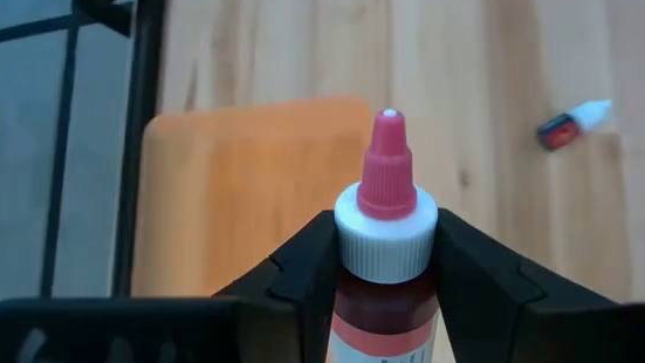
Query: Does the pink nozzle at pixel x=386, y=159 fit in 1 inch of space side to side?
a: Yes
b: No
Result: a
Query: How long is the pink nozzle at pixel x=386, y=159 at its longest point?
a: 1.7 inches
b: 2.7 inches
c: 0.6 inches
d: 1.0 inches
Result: d
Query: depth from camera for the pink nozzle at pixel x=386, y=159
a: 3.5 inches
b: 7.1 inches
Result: a
